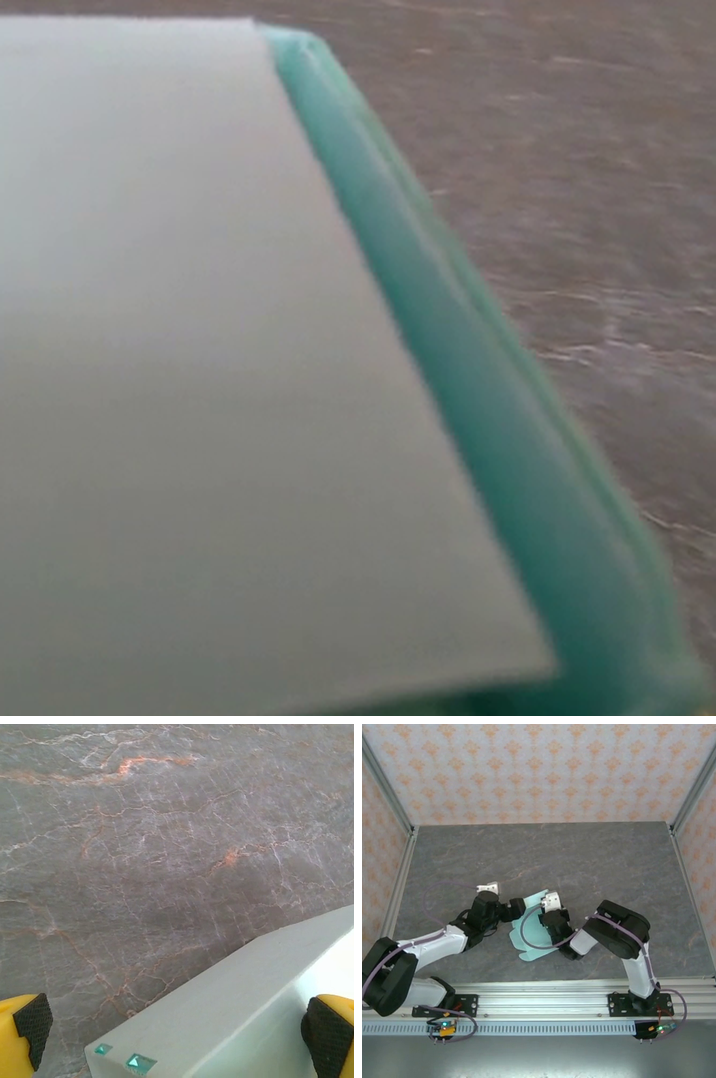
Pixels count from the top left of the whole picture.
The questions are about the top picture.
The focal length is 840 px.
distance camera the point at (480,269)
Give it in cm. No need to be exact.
~21 centimeters

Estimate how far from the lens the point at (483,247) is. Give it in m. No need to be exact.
~0.22 meters

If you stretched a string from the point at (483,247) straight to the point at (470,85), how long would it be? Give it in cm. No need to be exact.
~9 centimeters

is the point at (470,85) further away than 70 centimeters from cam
no

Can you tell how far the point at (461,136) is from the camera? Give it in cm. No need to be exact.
~26 centimeters

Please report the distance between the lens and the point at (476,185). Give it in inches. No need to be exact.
~9 inches

